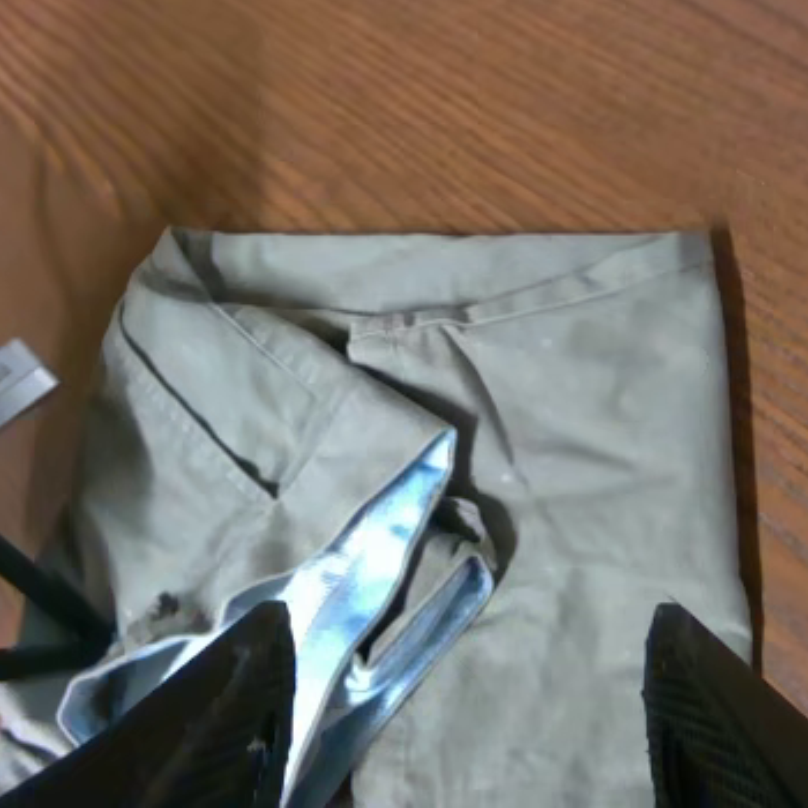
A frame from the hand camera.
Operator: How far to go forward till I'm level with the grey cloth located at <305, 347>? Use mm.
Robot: 197 millimeters
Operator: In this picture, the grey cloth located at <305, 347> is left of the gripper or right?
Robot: Left
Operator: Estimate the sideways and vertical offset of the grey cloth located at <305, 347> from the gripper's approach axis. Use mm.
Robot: 65 millimeters left; 34 millimeters down
